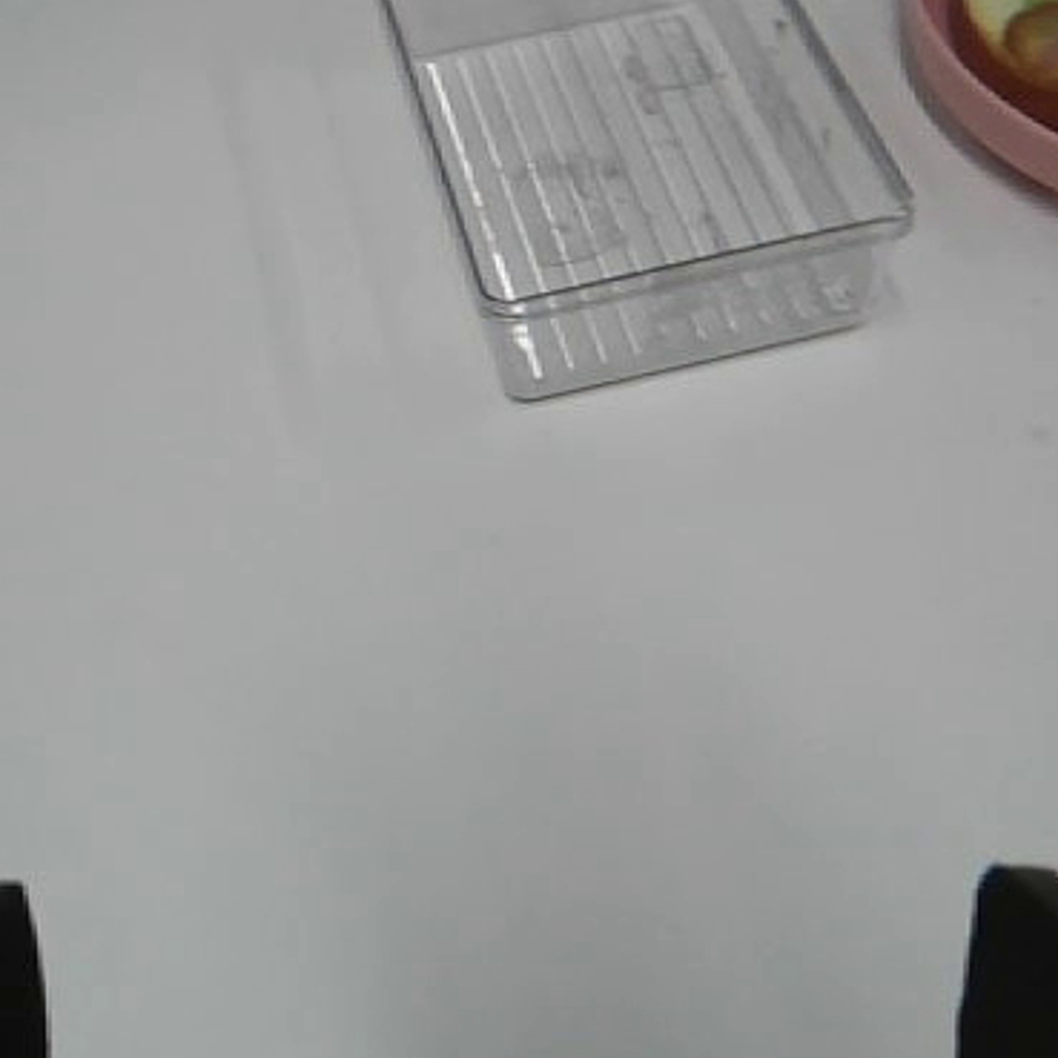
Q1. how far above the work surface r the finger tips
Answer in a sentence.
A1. I'd estimate 22.9 cm.

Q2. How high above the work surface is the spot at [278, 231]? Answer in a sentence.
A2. It's 0.0 cm up.

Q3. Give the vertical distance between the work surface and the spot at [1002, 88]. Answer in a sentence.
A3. It's 1.8 cm up.

